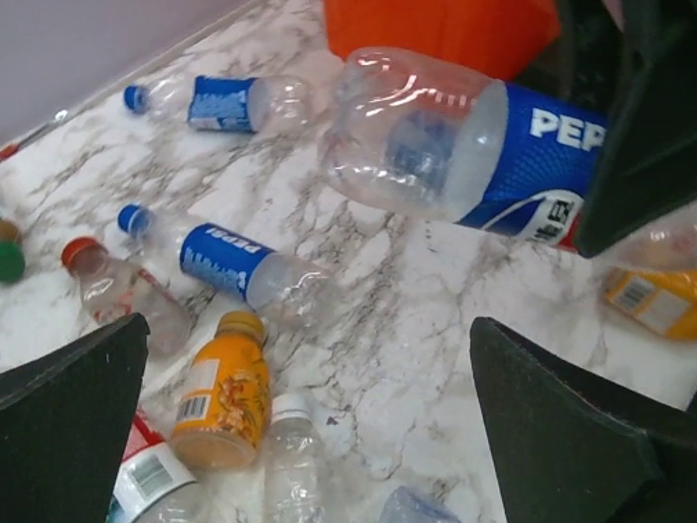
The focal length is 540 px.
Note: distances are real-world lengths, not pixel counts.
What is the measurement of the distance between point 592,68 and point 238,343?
303 millimetres

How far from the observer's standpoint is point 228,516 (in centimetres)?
39.8

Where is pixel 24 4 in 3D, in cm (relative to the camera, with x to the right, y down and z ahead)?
(-35.4, -28.0, 57.4)

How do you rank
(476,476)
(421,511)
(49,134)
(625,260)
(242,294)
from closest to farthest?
(625,260), (421,511), (476,476), (242,294), (49,134)

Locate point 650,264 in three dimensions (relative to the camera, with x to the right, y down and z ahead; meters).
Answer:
(0.155, 0.002, 0.281)

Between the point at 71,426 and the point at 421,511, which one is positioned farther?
the point at 421,511

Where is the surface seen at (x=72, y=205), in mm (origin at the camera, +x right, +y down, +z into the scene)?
(-298, -60, 574)

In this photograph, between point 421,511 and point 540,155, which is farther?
point 421,511

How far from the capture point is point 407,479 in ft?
1.35

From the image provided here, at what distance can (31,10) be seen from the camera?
22.93 inches

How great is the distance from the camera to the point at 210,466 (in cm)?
40.5

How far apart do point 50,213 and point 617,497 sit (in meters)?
0.61

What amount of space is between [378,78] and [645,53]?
99 millimetres

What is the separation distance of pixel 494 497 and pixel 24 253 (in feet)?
1.62

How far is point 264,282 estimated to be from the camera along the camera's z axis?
46.1 cm

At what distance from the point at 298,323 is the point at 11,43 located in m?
0.46

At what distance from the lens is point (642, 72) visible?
0.21 m

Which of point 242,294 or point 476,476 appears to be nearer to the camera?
point 476,476

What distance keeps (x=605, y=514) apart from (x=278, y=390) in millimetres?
393

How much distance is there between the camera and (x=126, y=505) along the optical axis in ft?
1.13

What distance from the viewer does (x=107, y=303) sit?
1.471ft

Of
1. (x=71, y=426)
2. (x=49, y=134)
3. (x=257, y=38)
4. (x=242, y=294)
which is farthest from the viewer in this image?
(x=257, y=38)

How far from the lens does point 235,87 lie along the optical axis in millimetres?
601
